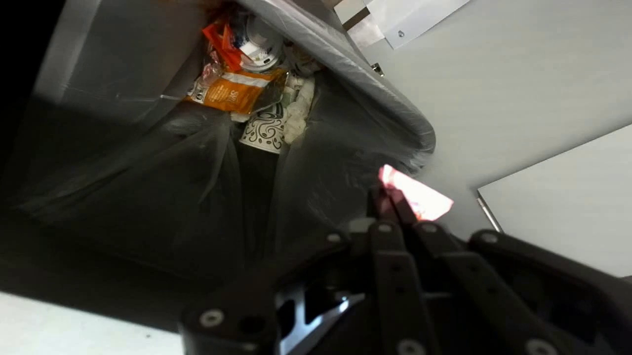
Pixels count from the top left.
### how far apart the spot at 50,239 and the spot at 321,113
Report lengths in centimeters. A rough figure will do.
Close to 40 centimetres.

### Estimate the real-world distance between the spot at 427,233 and the spot at 261,164. Report lengths in centimeters. A rough figure will do.
That's roughly 53 centimetres.

### The spot at 427,233 — depth? Report lengths in centimeters. A rough figure will do.
Estimated at 12 centimetres.

### distance the spot at 601,303 and the spot at 386,155
Report lengths in centimeters. A rough figure will do.
I'd say 38 centimetres.

